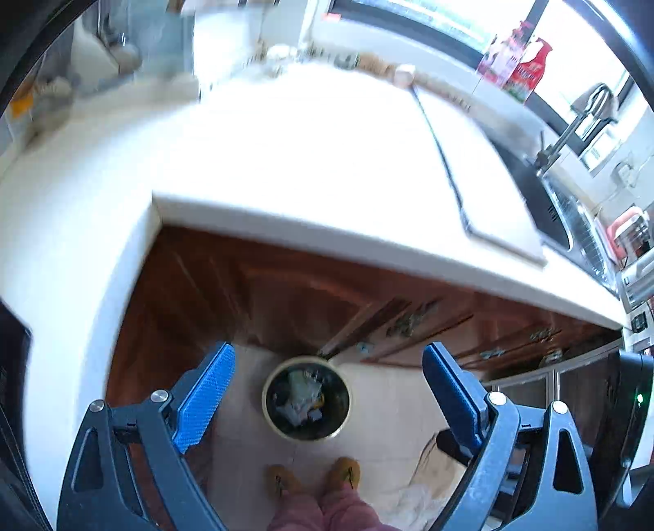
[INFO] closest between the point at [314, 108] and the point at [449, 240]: The point at [449, 240]
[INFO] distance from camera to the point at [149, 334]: 10.0 inches
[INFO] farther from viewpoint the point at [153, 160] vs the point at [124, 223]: The point at [153, 160]
